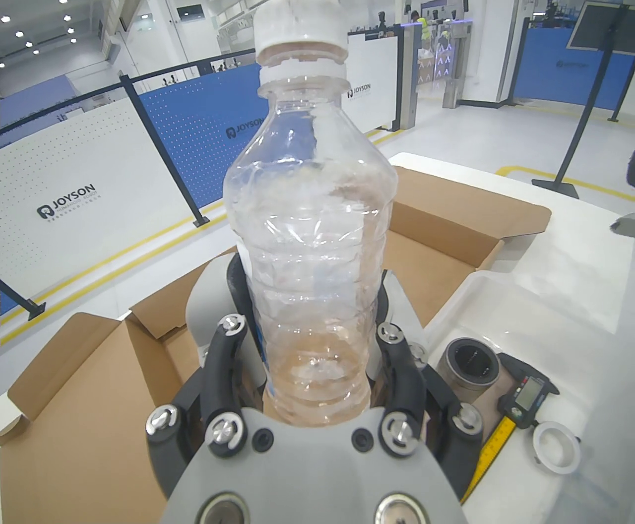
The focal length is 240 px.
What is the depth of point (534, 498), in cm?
19.3
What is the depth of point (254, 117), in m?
2.099
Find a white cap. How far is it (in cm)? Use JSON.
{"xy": [279, 21], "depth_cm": 7.1}
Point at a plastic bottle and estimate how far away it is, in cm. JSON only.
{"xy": [309, 191], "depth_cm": 7.7}
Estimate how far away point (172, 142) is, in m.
1.820
